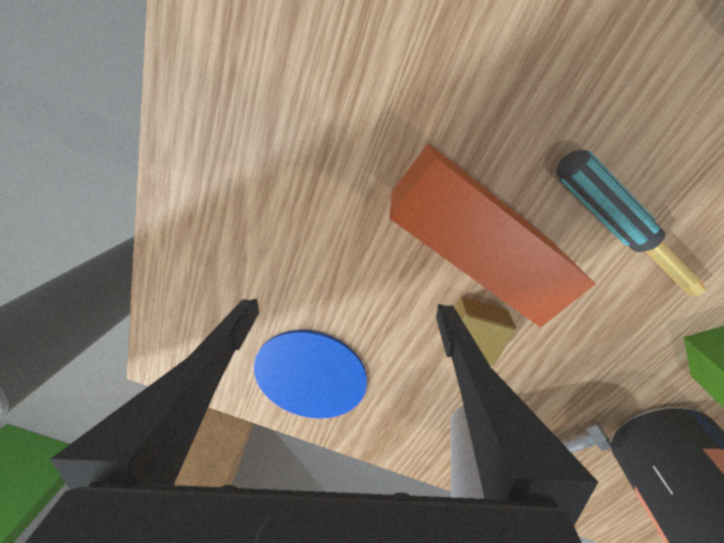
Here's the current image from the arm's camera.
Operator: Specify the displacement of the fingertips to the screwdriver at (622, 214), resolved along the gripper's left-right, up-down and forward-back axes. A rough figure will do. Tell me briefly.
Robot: Travel 143 mm to the right, 25 mm up and 57 mm forward.
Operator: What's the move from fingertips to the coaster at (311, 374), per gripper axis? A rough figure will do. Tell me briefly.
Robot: 38 mm to the left, 122 mm down and 84 mm forward to reach the coaster at (311, 374).
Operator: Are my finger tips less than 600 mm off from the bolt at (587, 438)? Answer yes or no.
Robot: Yes.
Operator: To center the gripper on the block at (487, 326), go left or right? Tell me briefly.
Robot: Looks like right.
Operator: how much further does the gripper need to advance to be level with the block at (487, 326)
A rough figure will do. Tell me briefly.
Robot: About 56 mm.
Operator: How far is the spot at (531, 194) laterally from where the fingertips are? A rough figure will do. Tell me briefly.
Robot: Around 103 mm to the right.
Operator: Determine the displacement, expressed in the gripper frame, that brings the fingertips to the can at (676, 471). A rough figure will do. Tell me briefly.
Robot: Move the gripper 212 mm to the right, 138 mm down and 23 mm forward.
